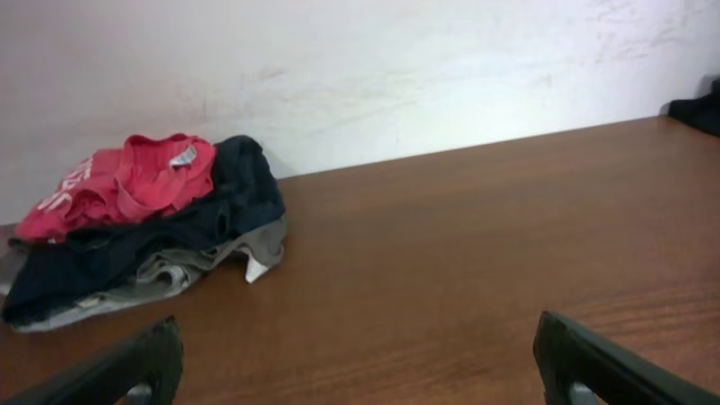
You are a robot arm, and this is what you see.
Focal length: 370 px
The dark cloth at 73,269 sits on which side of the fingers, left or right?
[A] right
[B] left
B
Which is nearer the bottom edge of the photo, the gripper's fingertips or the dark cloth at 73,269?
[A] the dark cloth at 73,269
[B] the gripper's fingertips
B
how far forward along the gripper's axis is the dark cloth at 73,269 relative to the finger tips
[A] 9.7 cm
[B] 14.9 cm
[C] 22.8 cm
C
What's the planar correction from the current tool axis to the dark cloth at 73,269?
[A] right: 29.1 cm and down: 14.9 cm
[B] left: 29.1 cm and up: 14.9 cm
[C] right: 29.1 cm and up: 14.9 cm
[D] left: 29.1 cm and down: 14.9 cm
D
